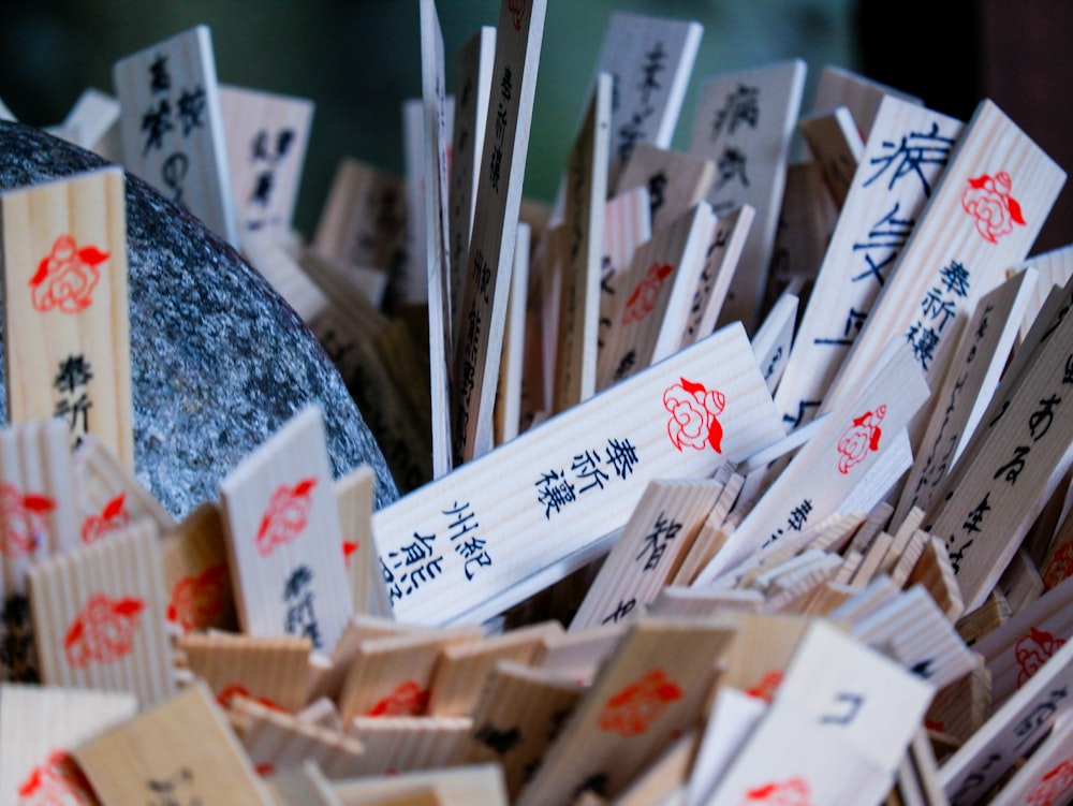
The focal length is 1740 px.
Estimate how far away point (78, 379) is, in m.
0.406
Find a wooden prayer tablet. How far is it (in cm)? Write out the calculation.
Location: (569, 484)
Endpoints: (388, 590), (759, 371)
Size in the image = sqrt((759 - 388)^2 + (590 - 371)^2) = 431 px
Actual size: about 11.5 cm
Distance from the camera = focal length * actual size / size in the image = 1740 * 11.5 / 431 = 46.4 cm
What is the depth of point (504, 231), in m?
0.473
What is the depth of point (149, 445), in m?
0.462
